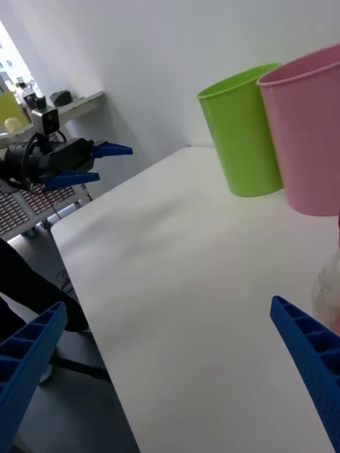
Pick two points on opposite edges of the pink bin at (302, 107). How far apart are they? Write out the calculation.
Physical size ≈ 25.5 cm
Edges: (298, 59), (298, 211)
Size in pixels = 211 - 59 = 152 px
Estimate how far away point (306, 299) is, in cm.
34.0
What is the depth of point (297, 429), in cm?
23.9
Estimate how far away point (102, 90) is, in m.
1.48
